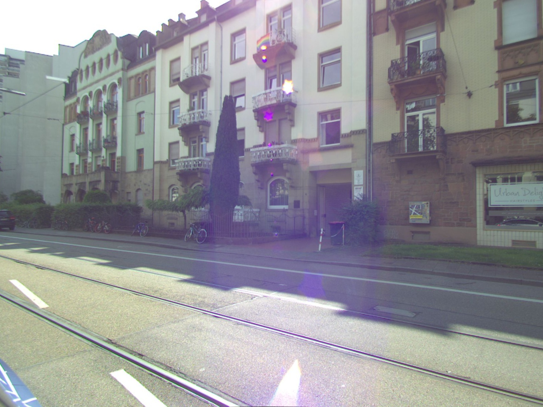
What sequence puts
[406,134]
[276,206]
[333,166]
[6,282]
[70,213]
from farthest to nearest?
[70,213], [276,206], [333,166], [406,134], [6,282]

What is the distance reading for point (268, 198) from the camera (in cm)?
2211

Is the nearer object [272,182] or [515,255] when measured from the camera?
[515,255]

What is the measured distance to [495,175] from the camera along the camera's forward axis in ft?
50.1

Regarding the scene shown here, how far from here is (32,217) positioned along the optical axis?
3134cm

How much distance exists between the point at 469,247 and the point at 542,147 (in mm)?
4869

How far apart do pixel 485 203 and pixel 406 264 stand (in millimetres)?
6879

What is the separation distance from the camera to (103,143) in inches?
1382

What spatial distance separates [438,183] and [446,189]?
0.44 metres

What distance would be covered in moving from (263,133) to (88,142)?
2483 centimetres

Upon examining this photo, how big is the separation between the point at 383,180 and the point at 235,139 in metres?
7.98

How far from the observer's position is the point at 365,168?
18.0 metres

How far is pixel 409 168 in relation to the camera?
16.9 m

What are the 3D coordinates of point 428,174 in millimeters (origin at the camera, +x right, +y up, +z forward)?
(7559, 1367, 16330)

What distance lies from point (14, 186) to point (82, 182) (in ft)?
127

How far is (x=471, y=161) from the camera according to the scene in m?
15.2

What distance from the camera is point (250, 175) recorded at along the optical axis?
23.3 m

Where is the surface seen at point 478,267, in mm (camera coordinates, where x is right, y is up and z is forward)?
(5938, -1788, 9753)

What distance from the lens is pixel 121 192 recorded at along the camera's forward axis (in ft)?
108

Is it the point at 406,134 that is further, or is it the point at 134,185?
the point at 134,185

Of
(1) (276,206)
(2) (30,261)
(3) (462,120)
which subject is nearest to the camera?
(2) (30,261)

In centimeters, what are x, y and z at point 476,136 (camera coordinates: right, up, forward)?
(918, 293, 1514)

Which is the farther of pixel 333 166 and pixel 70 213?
pixel 70 213
